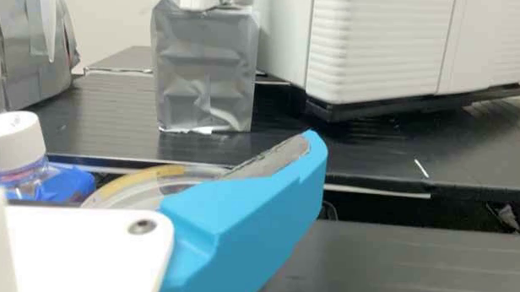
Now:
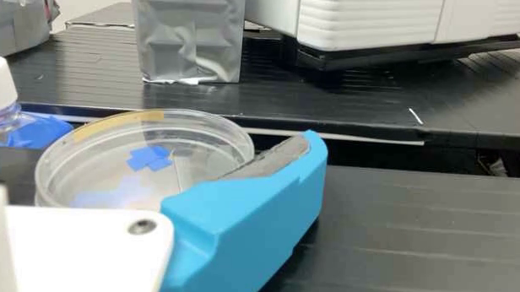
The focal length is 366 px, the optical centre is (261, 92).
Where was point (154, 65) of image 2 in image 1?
[171, 115]
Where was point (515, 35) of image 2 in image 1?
[516, 83]
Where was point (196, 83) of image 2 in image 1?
[209, 132]
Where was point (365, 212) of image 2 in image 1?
[373, 271]
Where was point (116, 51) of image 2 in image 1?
[132, 98]
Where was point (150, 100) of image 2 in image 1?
[166, 151]
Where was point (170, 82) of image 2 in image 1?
[185, 131]
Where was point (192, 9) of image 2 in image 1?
[207, 64]
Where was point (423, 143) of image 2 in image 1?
[429, 195]
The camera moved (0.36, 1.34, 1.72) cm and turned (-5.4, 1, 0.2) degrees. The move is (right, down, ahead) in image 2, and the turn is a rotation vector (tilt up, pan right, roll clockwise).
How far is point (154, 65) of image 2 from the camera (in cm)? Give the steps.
Match in image 1: (171, 115)
Lens distortion: small
Without the rotation = (171, 115) rotated by (5.4, -1, -0.2) degrees = (164, 81)
Parallax in y = 81 - 65 = 16 px
Pixels from centre = 81 - 92 = -11 px
Depth = (focal length × move down - pixels from centre × move ahead) / parallax = (366 × 1.34 - (-11) × 1.72) / 16 = (490.44 - (-18.92)) / 16 = 509.36 / 16 = 31.8 cm
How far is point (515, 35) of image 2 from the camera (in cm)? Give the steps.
Match in image 1: (516, 83)
Lens distortion: small
Without the rotation = (516, 83) rotated by (5.4, -1, -0.2) degrees = (508, 48)
Parallax in y = 48 - 35 = 13 px
Pixels from centre = 48 - 92 = -44 px
Depth = (focal length × move down - pixels from centre × move ahead) / parallax = (366 × 1.34 - (-44) × 1.72) / 13 = (490.44 - (-75.68)) / 13 = 566.12 / 13 = 43.5 cm
